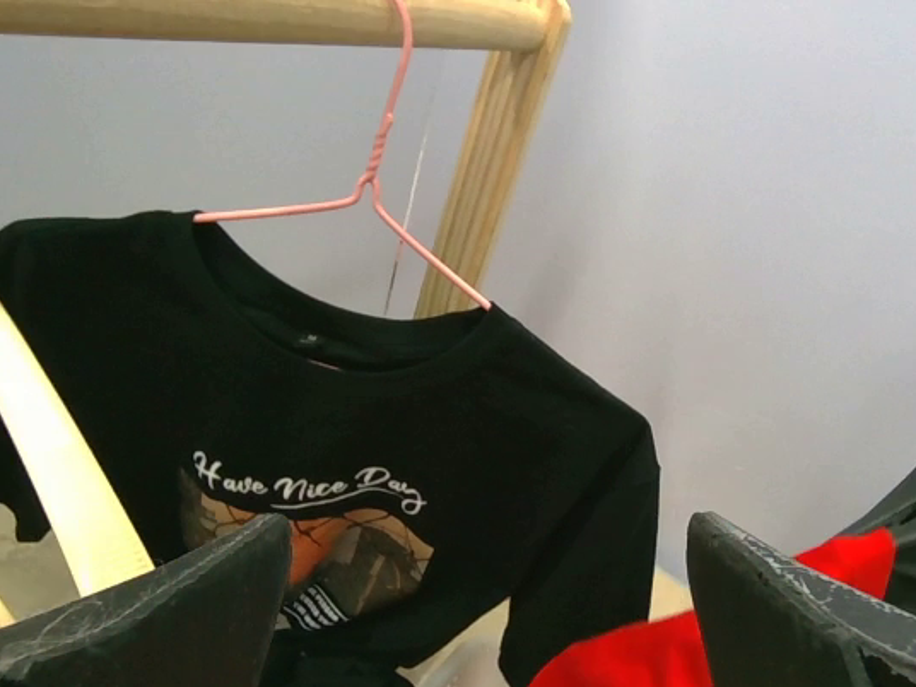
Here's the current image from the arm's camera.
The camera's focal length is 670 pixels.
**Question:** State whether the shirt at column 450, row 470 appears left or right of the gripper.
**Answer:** Left for the shirt at column 450, row 470.

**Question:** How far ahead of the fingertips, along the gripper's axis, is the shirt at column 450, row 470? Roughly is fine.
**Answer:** Roughly 20 cm ahead of the tips.

